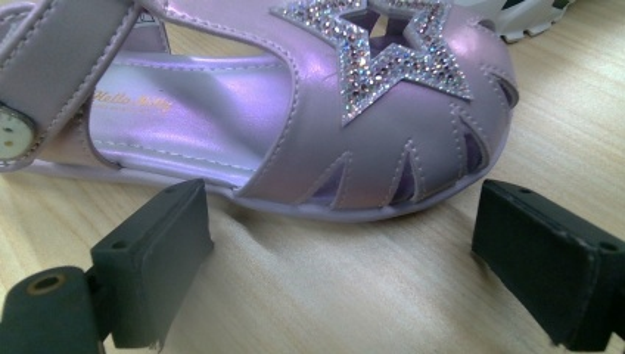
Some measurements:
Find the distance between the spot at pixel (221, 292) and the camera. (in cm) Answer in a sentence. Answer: The spot at pixel (221, 292) appears at a camera distance of 9.4 cm.
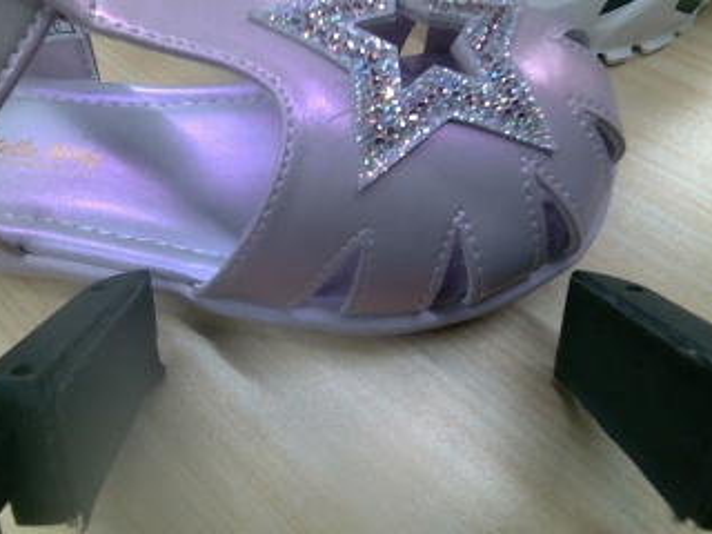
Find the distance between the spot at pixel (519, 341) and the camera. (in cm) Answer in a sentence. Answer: The spot at pixel (519, 341) appears at a camera distance of 10.7 cm.
